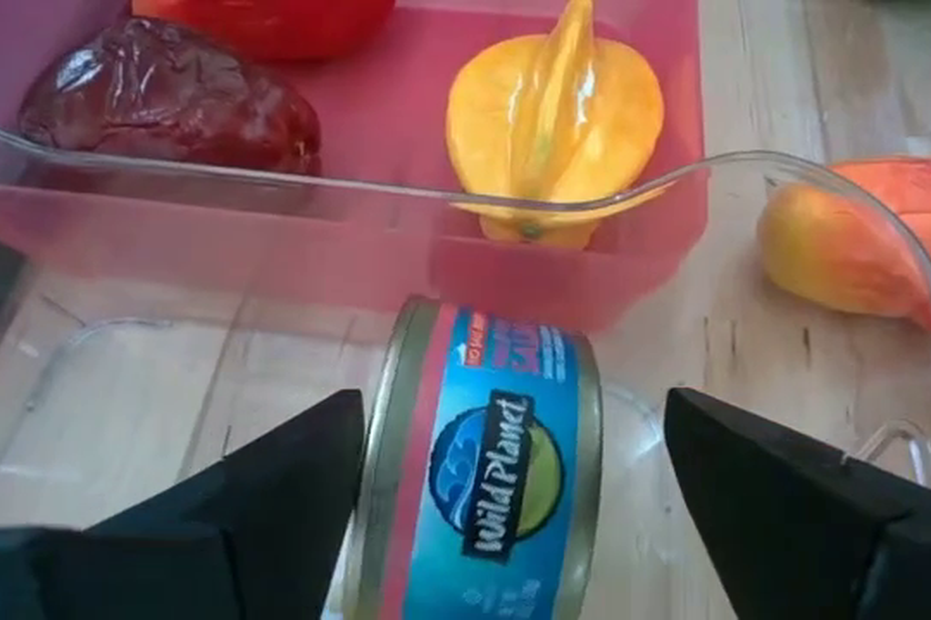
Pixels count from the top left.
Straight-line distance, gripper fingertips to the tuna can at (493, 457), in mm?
17 mm
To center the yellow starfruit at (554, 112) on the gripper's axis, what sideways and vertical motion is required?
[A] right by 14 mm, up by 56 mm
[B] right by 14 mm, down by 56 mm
[A]
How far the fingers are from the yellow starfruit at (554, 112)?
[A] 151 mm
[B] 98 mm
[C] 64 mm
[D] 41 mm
[B]
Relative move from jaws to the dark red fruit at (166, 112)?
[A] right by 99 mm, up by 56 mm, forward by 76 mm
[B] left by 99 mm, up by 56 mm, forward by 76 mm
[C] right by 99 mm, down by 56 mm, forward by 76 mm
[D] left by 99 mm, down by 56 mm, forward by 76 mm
[B]
